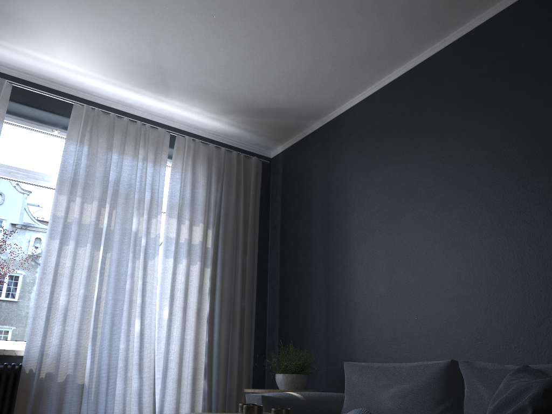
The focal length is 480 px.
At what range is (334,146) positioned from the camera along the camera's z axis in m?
4.27

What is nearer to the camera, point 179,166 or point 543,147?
point 543,147

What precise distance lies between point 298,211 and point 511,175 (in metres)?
2.10

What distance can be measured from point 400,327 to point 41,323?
2486 millimetres

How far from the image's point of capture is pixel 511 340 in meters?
2.59

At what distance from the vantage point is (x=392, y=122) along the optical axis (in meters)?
3.72

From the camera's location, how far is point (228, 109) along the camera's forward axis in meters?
4.36

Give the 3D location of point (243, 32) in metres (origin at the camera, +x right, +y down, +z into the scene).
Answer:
(-0.23, -1.30, 3.39)

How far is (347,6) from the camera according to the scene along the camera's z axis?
124 inches

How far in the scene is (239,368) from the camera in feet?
13.5

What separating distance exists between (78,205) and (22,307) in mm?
877

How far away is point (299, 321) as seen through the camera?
13.7 ft

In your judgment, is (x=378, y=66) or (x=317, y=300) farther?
(x=317, y=300)

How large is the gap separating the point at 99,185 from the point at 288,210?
1.77 metres

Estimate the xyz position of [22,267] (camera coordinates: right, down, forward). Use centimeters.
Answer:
(-186, 39, 350)

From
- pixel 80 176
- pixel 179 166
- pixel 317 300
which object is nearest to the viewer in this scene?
pixel 80 176

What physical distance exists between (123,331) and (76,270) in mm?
572

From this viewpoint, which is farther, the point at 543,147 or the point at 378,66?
the point at 378,66

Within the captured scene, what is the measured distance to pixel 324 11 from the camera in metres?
3.18

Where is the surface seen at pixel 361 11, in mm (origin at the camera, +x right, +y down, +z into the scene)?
(571, -1353, 3177)

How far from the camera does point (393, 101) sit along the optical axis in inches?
148

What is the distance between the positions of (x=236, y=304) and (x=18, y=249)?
1811 millimetres

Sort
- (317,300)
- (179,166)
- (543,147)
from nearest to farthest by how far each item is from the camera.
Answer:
1. (543,147)
2. (317,300)
3. (179,166)
